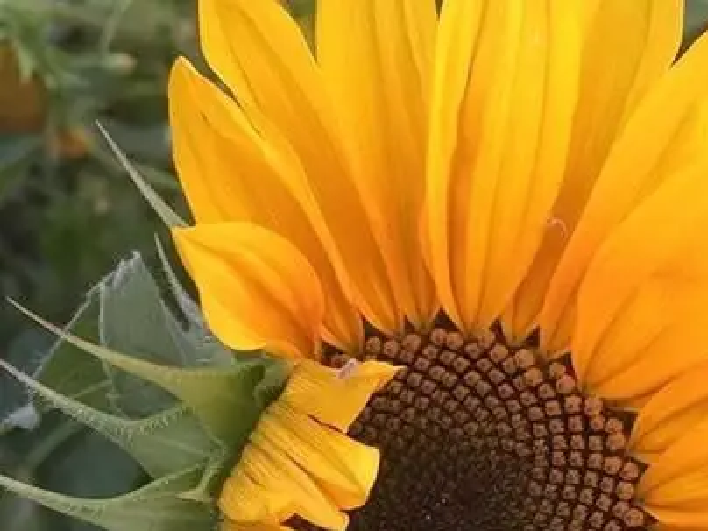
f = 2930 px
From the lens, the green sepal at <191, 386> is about 0.38 m away.
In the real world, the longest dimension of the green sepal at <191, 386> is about 0.04 m.
